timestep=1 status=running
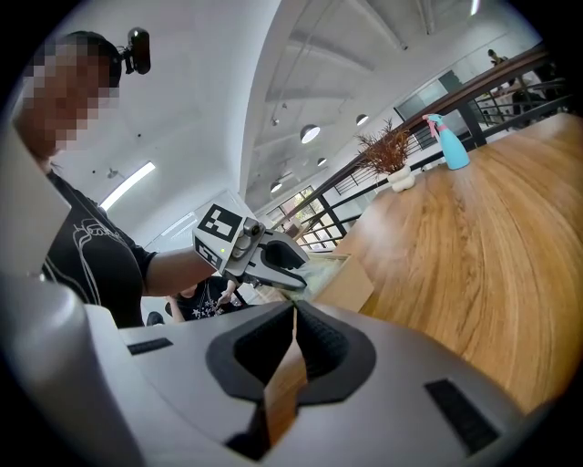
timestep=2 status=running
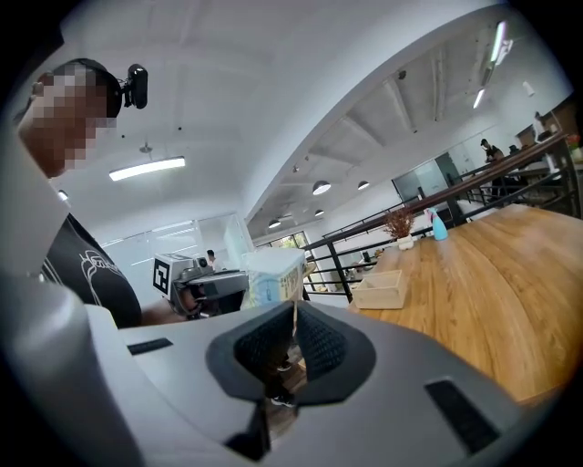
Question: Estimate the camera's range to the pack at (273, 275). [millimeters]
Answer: 153

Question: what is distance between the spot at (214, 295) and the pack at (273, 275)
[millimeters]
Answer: 114

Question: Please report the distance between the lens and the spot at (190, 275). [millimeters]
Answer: 200

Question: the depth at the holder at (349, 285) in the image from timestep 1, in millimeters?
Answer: 190

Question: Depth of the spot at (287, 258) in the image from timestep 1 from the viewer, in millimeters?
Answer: 258

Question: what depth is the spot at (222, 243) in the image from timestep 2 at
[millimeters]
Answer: 3198

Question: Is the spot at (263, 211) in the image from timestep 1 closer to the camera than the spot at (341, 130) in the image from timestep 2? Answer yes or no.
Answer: No

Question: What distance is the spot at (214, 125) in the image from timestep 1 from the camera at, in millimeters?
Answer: 2065

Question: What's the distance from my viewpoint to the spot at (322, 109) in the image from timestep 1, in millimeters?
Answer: 3690

